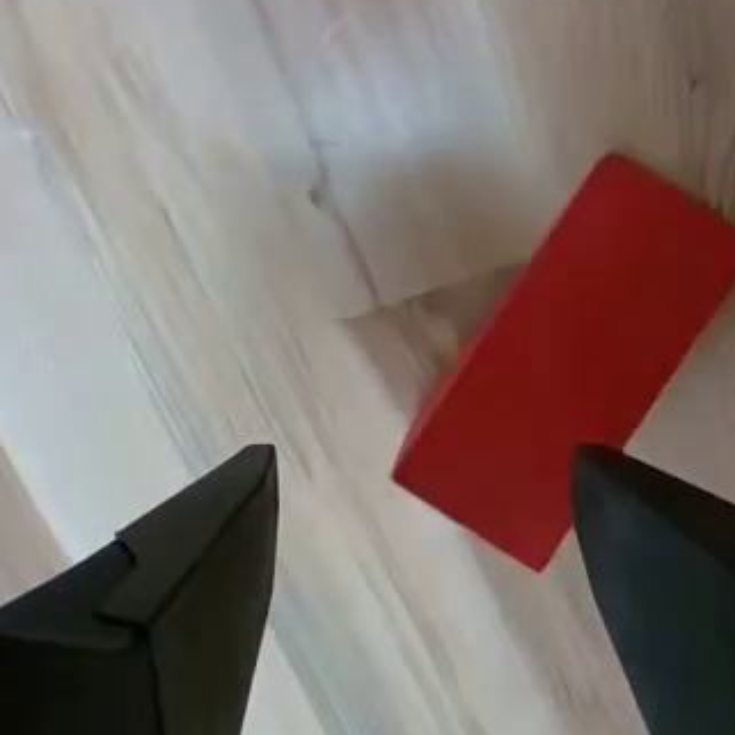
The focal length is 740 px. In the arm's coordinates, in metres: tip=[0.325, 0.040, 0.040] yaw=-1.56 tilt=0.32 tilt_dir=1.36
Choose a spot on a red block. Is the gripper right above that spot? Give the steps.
Red block: pixel (573, 358)
Where the gripper would land: (439, 452)
Offset right in the picture ~ 0.020 m
Offset up in the picture ~ 0.015 m
Picture right, in the arm's axes = (cos(yaw), sin(yaw)) = (cos(-1.56), sin(-1.56)) = (0.011, -1.000)
Picture up, in the arm's axes = (-sin(yaw), cos(yaw)) = (1.000, 0.011)
Move = offset right * picture right + offset up * picture up = 0.020 * (0.011, -1.000) + 0.015 * (1.000, 0.011) = (0.015, -0.020) m
Target = tip + move = (0.325, 0.040) + (0.015, -0.020) = (0.340, 0.020) m
Distance to move = sqrt(0.015**2 + (-0.020)**2) = 0.025 m
Lined up (within 0.02 m)? 0.025 >= 0.02, so no
